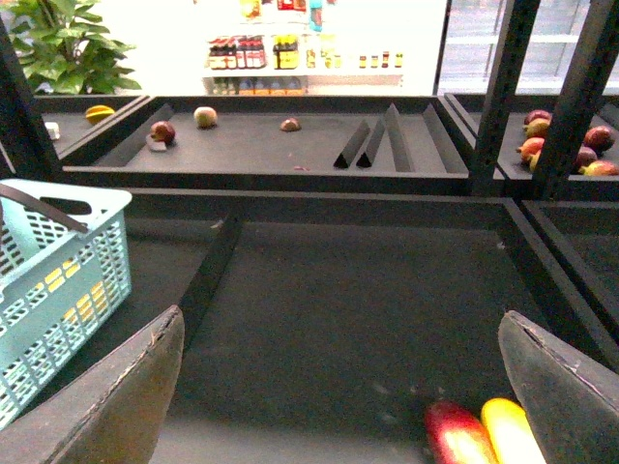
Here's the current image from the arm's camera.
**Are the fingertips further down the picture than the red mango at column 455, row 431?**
No.

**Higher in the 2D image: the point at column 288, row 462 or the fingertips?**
The fingertips are higher in the 2D image.

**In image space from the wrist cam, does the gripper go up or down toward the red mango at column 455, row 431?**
Down, in the camera frame.

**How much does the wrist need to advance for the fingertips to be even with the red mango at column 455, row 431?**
About 19 centimeters, forward only.

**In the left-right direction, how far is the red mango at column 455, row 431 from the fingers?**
Maybe 15 centimeters right.

